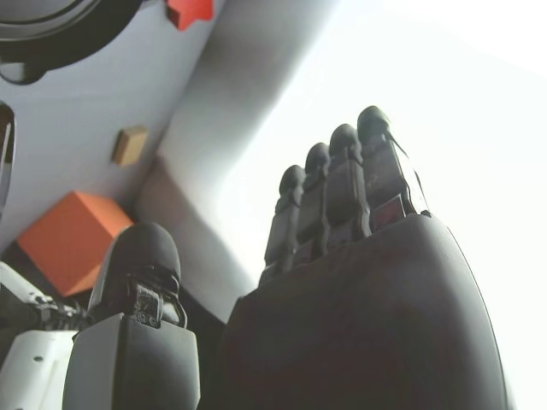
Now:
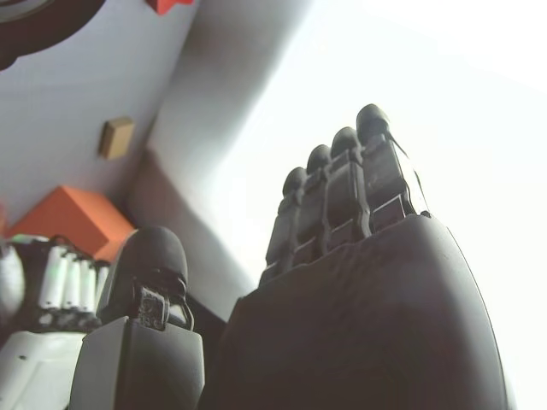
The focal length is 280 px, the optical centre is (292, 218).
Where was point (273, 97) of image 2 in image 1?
[283, 110]
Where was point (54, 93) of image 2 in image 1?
[76, 104]
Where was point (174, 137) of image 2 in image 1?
[185, 145]
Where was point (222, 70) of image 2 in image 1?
[235, 83]
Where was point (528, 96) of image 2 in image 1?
[528, 118]
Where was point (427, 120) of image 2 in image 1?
[432, 137]
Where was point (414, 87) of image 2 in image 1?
[420, 105]
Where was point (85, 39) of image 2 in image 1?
[109, 54]
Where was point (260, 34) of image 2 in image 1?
[273, 50]
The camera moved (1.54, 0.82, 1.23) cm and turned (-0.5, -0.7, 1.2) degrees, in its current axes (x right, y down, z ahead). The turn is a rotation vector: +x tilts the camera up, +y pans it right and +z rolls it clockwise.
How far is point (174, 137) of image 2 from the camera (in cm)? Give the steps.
Same point in image 1: (185, 145)
Lens distortion: small
Without the rotation = (185, 145) rotated by (0.5, 0.7, -1.2) degrees = (187, 145)
Disparity in x = 187 - 174 = 13 px
Pixels from centre = 187 - 292 = -105 px
Depth = (focal length * move right - pixels from centre * move ahead) / disparity = (280 * 1.54 - (-105) * 1.23) / 13 = (431.2 - (-129.15)) / 13 = 560.35 / 13 = 43.1 cm
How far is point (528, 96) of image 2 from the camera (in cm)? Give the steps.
Same point in image 1: (528, 118)
Lens distortion: small
Without the rotation = (528, 118) rotated by (0.5, 0.7, -1.2) degrees = (532, 109)
Disparity in y = 109 - 96 = 13 px
Pixels from centre = 109 - 218 = -109 px
Depth = (focal length * move down - pixels from centre * move ahead) / disparity = (280 * 0.82 - (-109) * 1.23) / 13 = (229.6 - (-134.07)) / 13 = 363.67 / 13 = 28.0 cm
